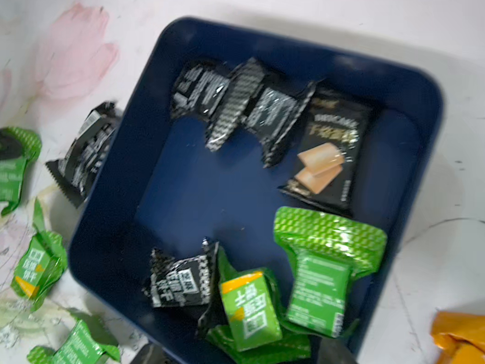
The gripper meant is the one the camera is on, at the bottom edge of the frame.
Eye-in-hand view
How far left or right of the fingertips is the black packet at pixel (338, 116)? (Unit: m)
Looks like 0.067 m right.
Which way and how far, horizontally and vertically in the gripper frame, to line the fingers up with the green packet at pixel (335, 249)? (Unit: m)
Go 0.059 m right and 0.031 m down.
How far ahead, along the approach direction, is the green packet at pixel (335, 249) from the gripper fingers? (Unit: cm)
Something like 9.2 cm.
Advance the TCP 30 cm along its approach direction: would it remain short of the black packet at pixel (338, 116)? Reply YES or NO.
NO
